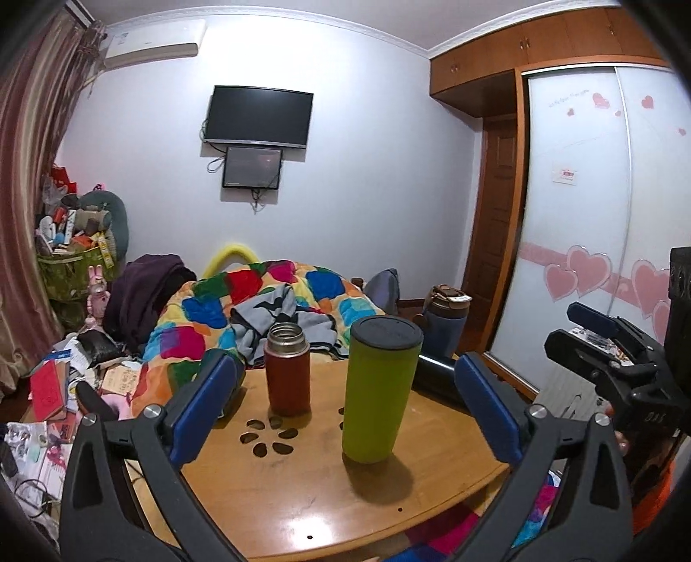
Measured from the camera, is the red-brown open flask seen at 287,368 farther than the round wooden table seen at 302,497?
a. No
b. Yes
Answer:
b
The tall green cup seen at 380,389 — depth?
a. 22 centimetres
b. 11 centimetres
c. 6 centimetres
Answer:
a
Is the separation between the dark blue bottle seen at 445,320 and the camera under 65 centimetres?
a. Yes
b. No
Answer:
a
